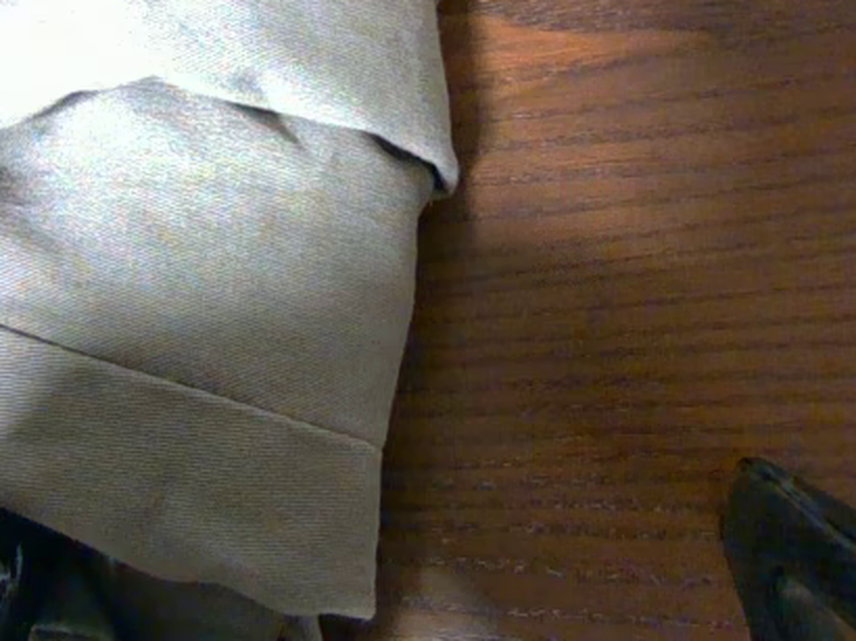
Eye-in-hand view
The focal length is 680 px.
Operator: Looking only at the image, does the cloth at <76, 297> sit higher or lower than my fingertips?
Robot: Higher.
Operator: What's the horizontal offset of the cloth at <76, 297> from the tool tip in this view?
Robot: Left: 4.0 centimetres.
